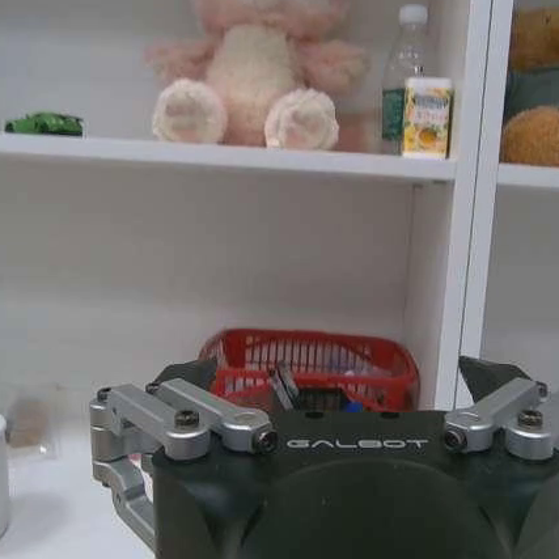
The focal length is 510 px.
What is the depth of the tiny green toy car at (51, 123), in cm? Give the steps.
Real size ≈ 7.6 cm
Edge pixels: (7, 121), (81, 125)
Size in pixels = √((81 - 7)² + (125 - 121)²) = 74 px
Depth = focal length × real size / size in pixels = 510 × 7.6 / 74 = 52.4 cm
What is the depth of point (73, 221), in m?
0.722
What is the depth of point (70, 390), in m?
0.743
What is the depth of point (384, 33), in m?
0.684
